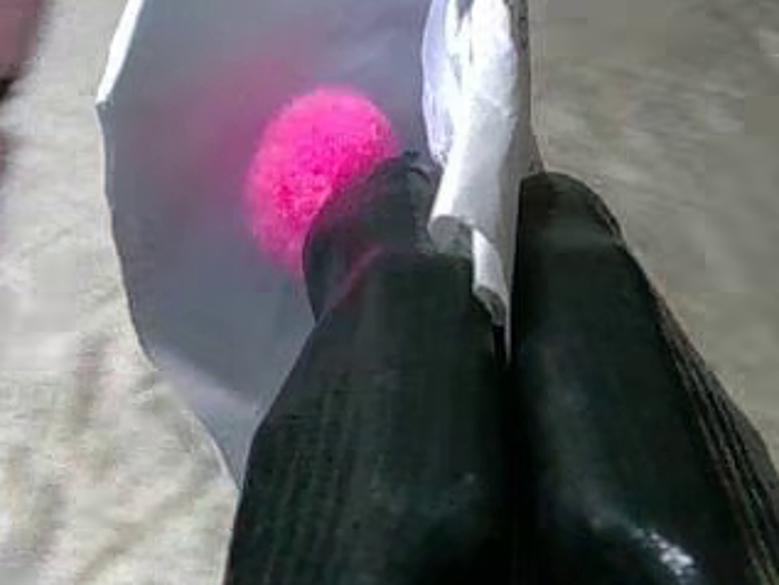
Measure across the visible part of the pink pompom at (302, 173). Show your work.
True span ~ 2.1 cm
Opposite edges: (254, 233), (366, 96)
Apparent span = sqrt((366 - 254)**2 + (233 - 96)**2) = 177 px
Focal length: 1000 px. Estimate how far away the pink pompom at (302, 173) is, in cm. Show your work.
Depth = focal length * true span / apparent span = 1000 * 2.1 / 177 = 11.9 cm
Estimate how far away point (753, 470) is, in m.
0.063
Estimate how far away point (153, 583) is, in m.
0.539
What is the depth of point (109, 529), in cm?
56.9
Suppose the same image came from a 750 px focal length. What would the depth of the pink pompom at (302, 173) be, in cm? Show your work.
Depth = focal length * true span / apparent span = 750 * 2.1 / 177 = 8.9 cm
